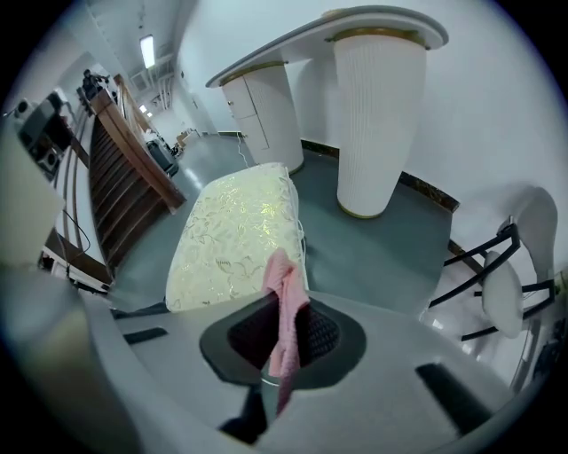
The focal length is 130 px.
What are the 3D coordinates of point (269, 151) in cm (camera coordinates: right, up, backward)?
(-9.9, 49.0, -84.1)

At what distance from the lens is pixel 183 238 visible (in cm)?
24.6

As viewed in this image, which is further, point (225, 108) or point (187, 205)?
point (225, 108)

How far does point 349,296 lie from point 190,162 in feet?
9.649

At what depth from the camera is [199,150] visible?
2.424 meters

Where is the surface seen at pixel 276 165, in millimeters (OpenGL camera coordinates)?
(-19, 147, -323)

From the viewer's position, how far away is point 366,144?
0.371m

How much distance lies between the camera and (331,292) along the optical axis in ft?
1.632

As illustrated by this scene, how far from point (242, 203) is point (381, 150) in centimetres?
46.9

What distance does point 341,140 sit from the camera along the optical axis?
0.477 m

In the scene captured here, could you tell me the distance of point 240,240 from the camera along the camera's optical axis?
0.692 ft

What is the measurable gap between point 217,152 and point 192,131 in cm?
434.0

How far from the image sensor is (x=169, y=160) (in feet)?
6.041

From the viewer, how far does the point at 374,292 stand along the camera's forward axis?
446 millimetres

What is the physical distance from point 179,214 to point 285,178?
1321 mm

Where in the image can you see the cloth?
[284, 311]

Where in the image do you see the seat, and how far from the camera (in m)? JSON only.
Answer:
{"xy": [232, 233], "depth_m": 0.223}

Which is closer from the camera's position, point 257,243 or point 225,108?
point 257,243

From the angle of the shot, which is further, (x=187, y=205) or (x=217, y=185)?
(x=187, y=205)
